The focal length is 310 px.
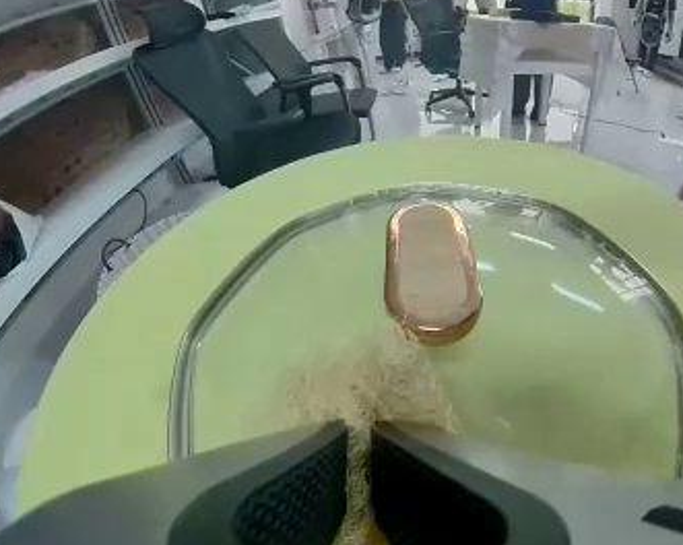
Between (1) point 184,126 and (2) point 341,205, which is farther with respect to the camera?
(1) point 184,126

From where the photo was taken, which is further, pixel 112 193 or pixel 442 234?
pixel 112 193

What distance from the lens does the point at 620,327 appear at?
0.487 ft

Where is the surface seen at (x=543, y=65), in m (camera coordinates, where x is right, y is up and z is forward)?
(1.009, 1.058, 1.230)

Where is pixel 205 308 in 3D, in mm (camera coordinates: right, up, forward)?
(-99, -26, 218)

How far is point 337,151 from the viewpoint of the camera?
394 mm

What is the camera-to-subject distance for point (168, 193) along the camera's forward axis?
189.2 cm

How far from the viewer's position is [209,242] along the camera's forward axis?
0.992 ft

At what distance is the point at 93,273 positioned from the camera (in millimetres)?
1413

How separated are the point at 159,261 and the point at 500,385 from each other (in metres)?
0.32

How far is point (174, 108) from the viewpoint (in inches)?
71.62

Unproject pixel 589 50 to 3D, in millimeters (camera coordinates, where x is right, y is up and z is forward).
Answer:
(1240, 1138, 1115)

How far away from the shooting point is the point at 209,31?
46.60 inches

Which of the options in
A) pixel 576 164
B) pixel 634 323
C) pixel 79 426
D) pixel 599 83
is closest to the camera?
pixel 634 323

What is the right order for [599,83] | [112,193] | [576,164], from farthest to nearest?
[599,83], [112,193], [576,164]

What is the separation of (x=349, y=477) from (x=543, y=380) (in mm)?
116

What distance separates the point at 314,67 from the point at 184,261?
2082 mm

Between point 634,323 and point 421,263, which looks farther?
point 634,323

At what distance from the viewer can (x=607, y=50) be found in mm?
1064

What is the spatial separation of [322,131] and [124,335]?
126.2 centimetres

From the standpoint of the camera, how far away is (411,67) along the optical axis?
157.20 inches

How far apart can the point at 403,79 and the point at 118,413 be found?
14.670ft

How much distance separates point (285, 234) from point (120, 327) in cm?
16.8
